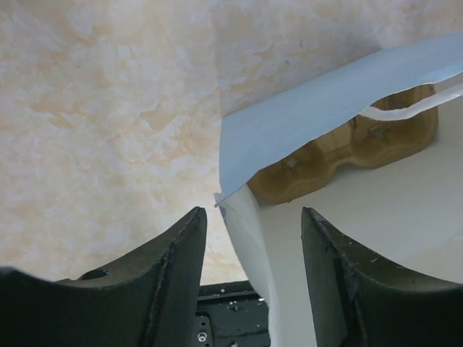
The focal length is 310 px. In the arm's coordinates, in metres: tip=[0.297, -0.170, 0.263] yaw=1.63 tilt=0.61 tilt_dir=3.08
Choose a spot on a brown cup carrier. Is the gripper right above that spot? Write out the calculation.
Brown cup carrier: pixel (346, 148)
Where the gripper would land: (236, 137)
Gap right in the picture ~ 0.120 m
Gap up in the picture ~ -0.005 m
Picture right, in the arm's axes = (cos(yaw), sin(yaw)) = (cos(1.63), sin(1.63)) = (-0.059, 0.998)
Picture up, in the arm's axes = (-sin(yaw), cos(yaw)) = (-0.998, -0.059)
Move = gap right * picture right + gap up * picture up = 0.120 * (-0.059, 0.998) + (-0.005) * (-0.998, -0.059) = (-0.002, 0.120) m
Target = tip + move = (0.297, -0.170) + (-0.002, 0.120) = (0.295, -0.050) m
Length of the move = sqrt((-0.002)**2 + 0.120**2) = 0.120 m
Lined up (within 0.02 m)? 0.120 >= 0.02, so no
